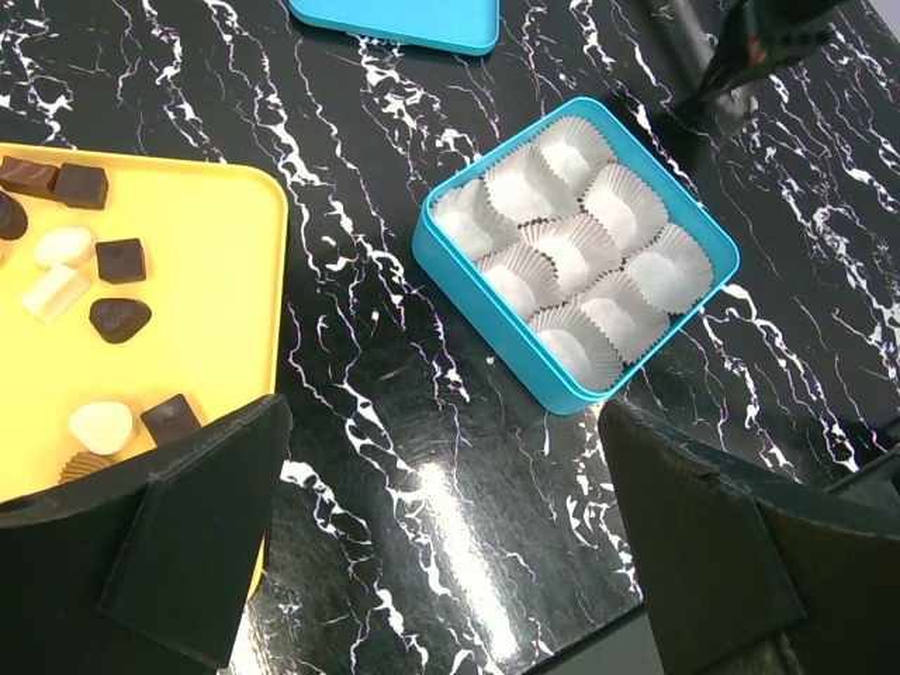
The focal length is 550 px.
[request] How far is the tray at <213, 311> from my fingertips in metres? Use a full sentence.
[reply] From the fingertips, the distance to the tray at <213, 311> comes to 0.279 m.
